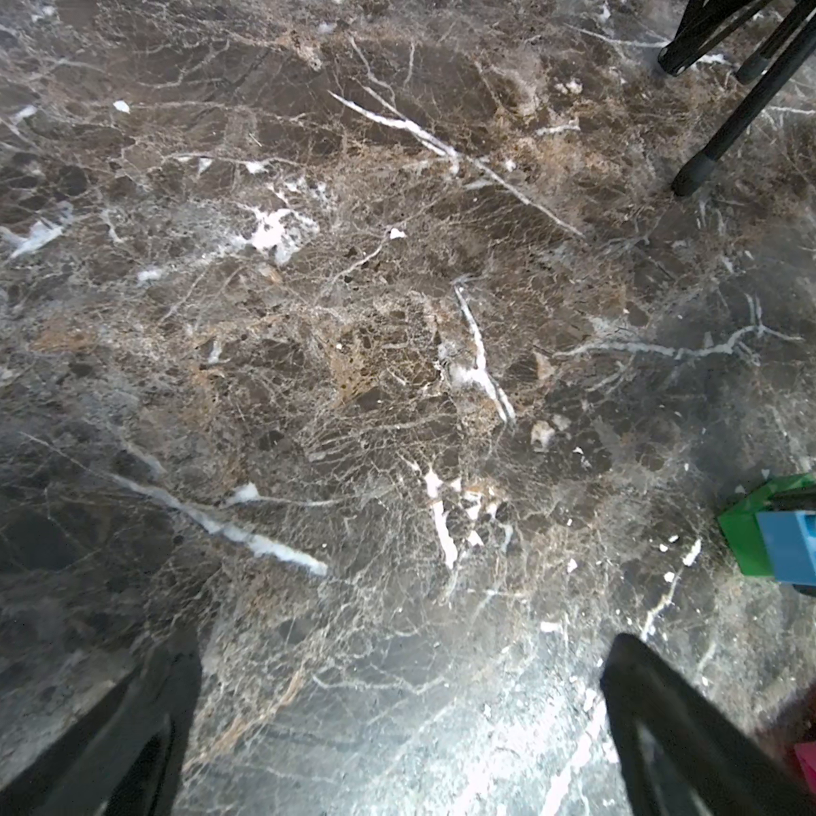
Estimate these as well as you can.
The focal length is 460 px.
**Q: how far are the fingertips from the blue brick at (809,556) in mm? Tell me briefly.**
Around 225 millimetres to the blue brick at (809,556).

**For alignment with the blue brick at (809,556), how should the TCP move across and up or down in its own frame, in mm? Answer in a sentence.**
The gripper should go 192 millimetres right and 69 millimetres down.

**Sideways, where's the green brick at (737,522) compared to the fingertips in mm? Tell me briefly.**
Probably 185 millimetres right.

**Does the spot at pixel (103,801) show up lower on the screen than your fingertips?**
Yes.

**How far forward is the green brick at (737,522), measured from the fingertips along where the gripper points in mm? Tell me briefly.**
Roughly 128 millimetres ahead of the tips.

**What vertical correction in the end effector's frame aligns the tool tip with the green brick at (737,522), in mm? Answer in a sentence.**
You'd move 80 millimetres down.

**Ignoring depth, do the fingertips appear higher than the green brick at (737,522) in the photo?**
No.

